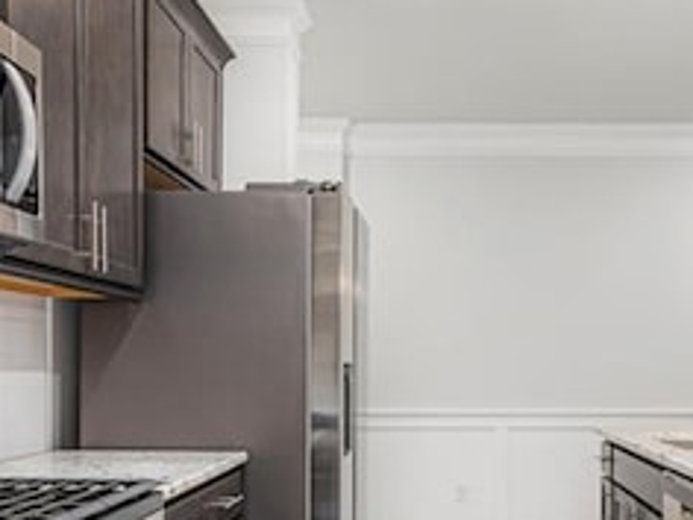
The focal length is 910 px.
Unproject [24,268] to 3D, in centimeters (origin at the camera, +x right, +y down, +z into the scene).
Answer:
(-74, 3, 222)

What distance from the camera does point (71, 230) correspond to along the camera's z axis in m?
2.41

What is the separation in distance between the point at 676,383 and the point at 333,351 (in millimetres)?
3373

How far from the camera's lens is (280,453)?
2919 mm

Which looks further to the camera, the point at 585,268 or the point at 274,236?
the point at 585,268

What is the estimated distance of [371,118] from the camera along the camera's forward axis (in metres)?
5.77

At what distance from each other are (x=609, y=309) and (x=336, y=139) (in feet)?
6.61

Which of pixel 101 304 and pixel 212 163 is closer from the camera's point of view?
pixel 101 304

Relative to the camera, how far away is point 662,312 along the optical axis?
5657 millimetres

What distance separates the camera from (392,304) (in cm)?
583

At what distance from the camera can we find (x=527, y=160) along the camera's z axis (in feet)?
19.3

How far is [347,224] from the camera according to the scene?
3180mm

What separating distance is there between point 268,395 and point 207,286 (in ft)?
1.32

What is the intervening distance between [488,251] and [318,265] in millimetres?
2961

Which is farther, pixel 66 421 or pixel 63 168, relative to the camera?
pixel 66 421

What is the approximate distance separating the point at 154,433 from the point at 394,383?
2945 millimetres

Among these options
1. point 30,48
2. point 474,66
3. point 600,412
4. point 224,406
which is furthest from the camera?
point 600,412

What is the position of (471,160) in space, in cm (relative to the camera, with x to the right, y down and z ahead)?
(81, -62, 589)

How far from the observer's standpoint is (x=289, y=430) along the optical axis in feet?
9.62

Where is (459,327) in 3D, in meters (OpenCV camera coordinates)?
(0.73, 0.44, 5.77)

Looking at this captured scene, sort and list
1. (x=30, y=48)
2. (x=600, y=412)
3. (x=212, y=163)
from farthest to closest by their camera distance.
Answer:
(x=600, y=412) → (x=212, y=163) → (x=30, y=48)

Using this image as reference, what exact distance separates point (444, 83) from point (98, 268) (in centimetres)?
286

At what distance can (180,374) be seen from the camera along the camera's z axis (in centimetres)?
298
